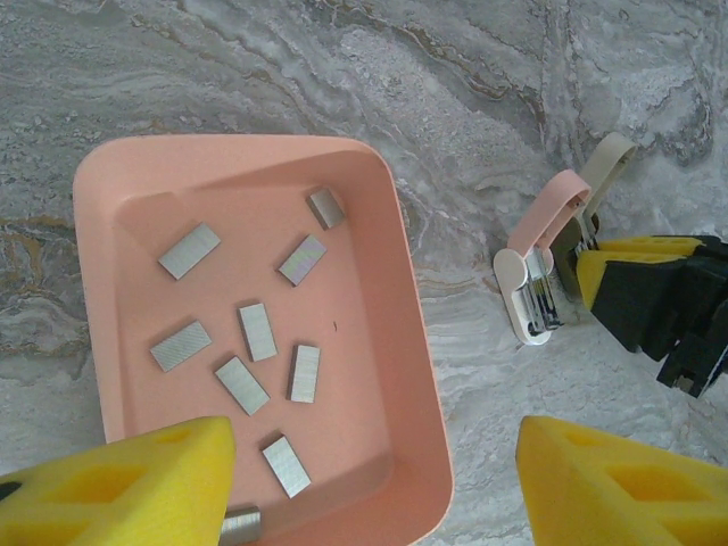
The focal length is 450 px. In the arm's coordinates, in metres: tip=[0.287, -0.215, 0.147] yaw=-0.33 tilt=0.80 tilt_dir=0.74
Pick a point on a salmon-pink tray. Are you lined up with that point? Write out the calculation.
Salmon-pink tray: pixel (400, 298)
Spot straight below the gripper: (253, 408)
Offset right in the picture ≈ 0.062 m
Offset up in the picture ≈ 0.051 m
Picture right, in the arm's axes = (cos(yaw), sin(yaw)) = (cos(-0.33), sin(-0.33)) = (0.946, -0.324)
Picture up, in the arm's axes = (-sin(yaw), cos(yaw)) = (0.324, 0.946)
Move = offset right · picture right + offset up · picture up = 0.062 · (0.946, -0.324) + 0.051 · (0.324, 0.946) = (0.075, 0.028) m
Goal = tip + move = (0.287, -0.215) + (0.075, 0.028) = (0.362, -0.187) m
Distance to move = √(0.075² + 0.028²) = 0.080 m
Lined up (within 0.02 m)? 0.080 ≥ 0.02, so no
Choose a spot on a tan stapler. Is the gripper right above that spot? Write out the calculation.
Tan stapler: pixel (611, 170)
Spot straight below the gripper: (253, 408)
Offset right in the picture ≈ 0.193 m
Offset up in the picture ≈ 0.135 m
Picture right, in the arm's axes = (cos(yaw), sin(yaw)) = (cos(-0.33), sin(-0.33)) = (0.946, -0.324)
Picture up, in the arm's axes = (-sin(yaw), cos(yaw)) = (0.324, 0.946)
Move = offset right · picture right + offset up · picture up = 0.193 · (0.946, -0.324) + 0.135 · (0.324, 0.946) = (0.226, 0.065) m
Goal = tip + move = (0.287, -0.215) + (0.226, 0.065) = (0.513, -0.150) m
Distance to move = √(0.226² + 0.065²) = 0.235 m
Lined up (within 0.02 m)? 0.235 ≥ 0.02, so no
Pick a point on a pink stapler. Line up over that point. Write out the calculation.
Pink stapler: pixel (548, 256)
Spot straight below the gripper: (253, 408)
Offset right in the picture ≈ 0.174 m
Offset up in the picture ≈ 0.088 m
Picture right, in the arm's axes = (cos(yaw), sin(yaw)) = (cos(-0.33), sin(-0.33)) = (0.946, -0.324)
Picture up, in the arm's axes = (-sin(yaw), cos(yaw)) = (0.324, 0.946)
Move = offset right · picture right + offset up · picture up = 0.174 · (0.946, -0.324) + 0.088 · (0.324, 0.946) = (0.193, 0.027) m
Goal = tip + move = (0.287, -0.215) + (0.193, 0.027) = (0.480, -0.188) m
Distance to move = √(0.193² + 0.027²) = 0.195 m
Lined up already (within 0.02 m)? 0.195 ≥ 0.02, so no
